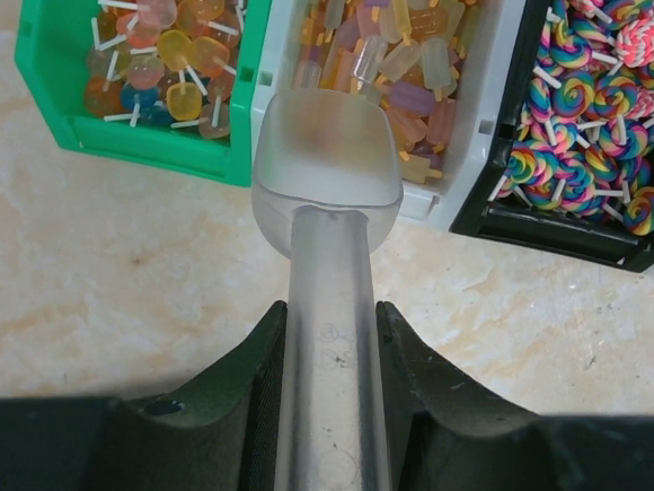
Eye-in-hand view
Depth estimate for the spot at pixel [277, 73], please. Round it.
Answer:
9 in, roughly.
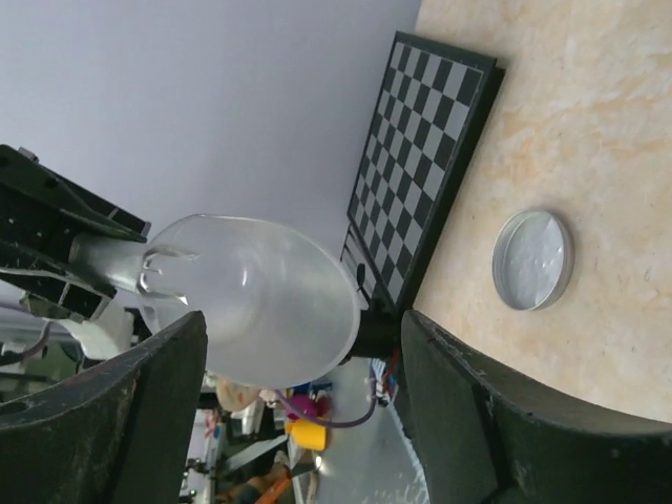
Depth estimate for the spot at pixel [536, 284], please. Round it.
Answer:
15 in, roughly.
